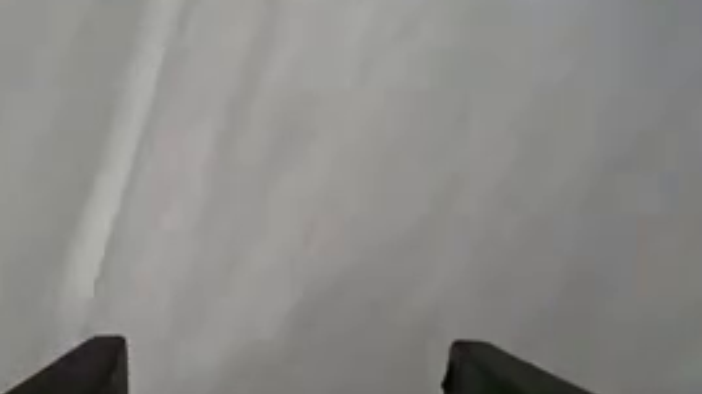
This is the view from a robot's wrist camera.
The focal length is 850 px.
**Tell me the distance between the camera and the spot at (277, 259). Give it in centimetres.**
around 18.4 cm

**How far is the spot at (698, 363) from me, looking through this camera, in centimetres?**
around 18.2 cm

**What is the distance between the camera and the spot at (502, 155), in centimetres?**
around 18.9 cm

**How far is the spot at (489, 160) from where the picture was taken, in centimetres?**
around 18.9 cm

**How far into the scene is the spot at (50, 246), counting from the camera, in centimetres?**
around 18.3 cm

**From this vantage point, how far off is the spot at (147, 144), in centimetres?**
around 18.8 cm

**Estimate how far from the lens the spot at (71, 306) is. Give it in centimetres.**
around 18.1 cm

